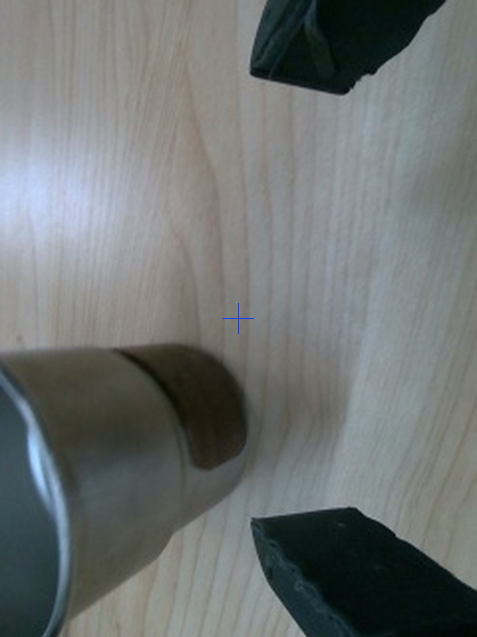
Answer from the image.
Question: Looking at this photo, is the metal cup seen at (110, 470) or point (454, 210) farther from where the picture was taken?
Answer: Point (454, 210)

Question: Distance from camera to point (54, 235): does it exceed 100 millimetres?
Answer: Yep

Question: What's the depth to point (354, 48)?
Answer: About 77 millimetres

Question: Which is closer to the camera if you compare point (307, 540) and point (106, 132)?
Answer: Point (307, 540)

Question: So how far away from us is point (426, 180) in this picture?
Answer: About 125 millimetres

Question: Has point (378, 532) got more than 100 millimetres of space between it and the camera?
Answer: Nope

